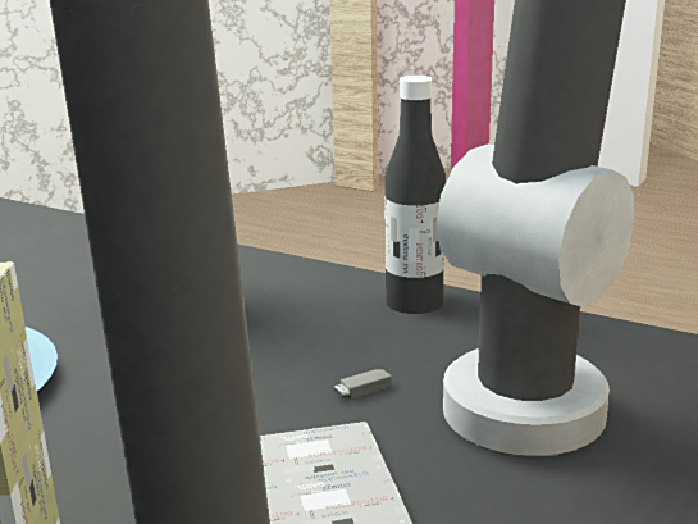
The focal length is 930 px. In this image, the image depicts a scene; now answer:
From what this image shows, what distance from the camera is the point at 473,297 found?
97.8cm

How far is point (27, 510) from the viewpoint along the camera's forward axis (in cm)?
55.4

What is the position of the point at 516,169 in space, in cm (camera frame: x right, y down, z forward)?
(11.8, -6.5, 65.4)

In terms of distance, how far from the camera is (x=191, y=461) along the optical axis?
283 mm

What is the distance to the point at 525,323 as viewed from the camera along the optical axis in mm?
682

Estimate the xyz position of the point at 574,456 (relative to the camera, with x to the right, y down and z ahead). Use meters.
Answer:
(0.170, 0.147, 0.695)

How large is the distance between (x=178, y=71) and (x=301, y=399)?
0.56 meters

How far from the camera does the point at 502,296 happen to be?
684 mm

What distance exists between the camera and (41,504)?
0.58 metres

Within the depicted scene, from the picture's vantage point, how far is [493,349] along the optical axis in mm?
706

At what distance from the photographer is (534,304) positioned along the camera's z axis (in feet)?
2.22

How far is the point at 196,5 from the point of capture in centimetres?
26.2

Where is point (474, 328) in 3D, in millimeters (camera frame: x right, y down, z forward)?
(123, 65, 908)
